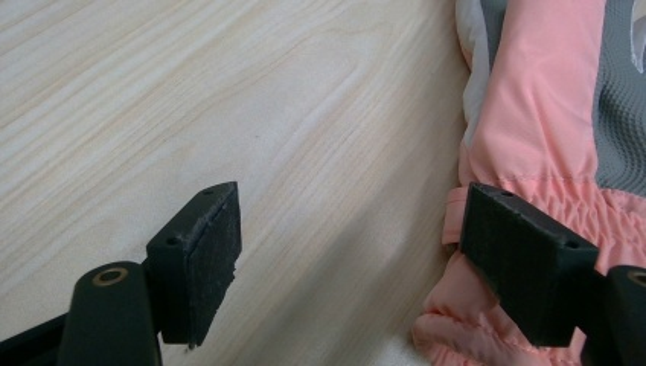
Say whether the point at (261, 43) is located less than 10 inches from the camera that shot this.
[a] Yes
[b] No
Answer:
a
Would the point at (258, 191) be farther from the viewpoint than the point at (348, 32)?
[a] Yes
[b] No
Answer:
b
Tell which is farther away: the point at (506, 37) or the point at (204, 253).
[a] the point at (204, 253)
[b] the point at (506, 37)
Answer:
b
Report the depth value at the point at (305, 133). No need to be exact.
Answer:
6 inches
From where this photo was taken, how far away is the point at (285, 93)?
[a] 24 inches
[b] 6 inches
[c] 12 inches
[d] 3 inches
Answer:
b
